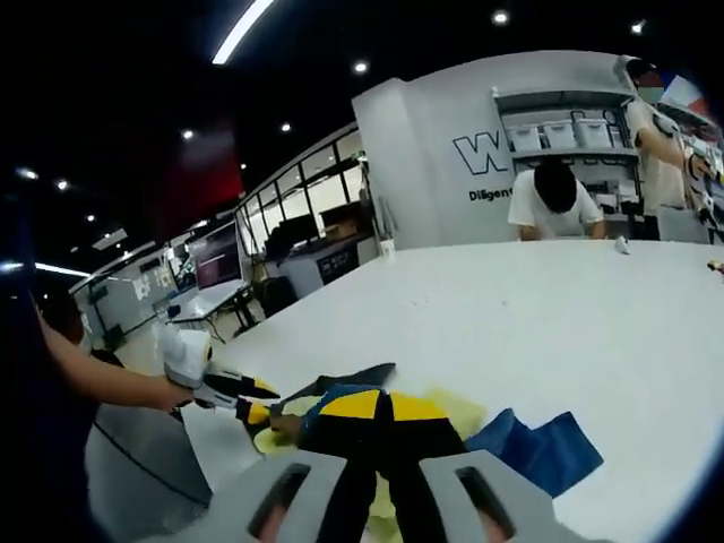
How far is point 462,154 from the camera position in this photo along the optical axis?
7.720 ft

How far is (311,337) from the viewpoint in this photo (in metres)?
0.58

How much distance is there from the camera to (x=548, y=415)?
19.5cm

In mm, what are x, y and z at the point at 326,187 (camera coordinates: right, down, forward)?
(-889, -1742, 4150)

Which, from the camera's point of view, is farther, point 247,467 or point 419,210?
point 419,210

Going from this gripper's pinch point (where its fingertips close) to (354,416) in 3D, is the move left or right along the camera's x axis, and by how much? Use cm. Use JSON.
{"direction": "left", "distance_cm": 1.9}

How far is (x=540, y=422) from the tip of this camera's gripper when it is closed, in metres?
0.23

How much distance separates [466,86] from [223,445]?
10.777ft

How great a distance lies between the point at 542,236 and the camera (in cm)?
98.7

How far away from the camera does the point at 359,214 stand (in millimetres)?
2906

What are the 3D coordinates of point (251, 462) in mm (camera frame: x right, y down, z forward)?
(-173, 256, 230)

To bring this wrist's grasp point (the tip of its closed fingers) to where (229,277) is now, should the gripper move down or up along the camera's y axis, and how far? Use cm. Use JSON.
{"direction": "up", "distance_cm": 6.7}

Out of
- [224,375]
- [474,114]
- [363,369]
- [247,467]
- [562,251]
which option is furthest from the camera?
[474,114]

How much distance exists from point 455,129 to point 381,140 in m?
0.90

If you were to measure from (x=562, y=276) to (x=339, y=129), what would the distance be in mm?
4074

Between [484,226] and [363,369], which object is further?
[484,226]

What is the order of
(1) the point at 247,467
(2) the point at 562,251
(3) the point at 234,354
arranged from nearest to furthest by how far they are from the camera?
(1) the point at 247,467 → (3) the point at 234,354 → (2) the point at 562,251

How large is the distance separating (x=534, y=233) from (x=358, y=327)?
1.02m

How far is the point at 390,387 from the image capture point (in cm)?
34.5

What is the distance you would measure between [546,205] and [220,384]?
4.195 feet

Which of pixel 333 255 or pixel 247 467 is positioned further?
pixel 333 255

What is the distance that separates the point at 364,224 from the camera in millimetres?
2885

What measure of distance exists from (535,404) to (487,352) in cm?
14.0

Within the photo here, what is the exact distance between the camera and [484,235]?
8.402ft

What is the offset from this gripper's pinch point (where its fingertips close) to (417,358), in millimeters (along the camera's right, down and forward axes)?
(66, 81, 273)

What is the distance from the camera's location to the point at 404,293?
2.324 feet

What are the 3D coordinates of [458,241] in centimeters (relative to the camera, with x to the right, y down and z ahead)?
(103.0, -47.7, 275.8)
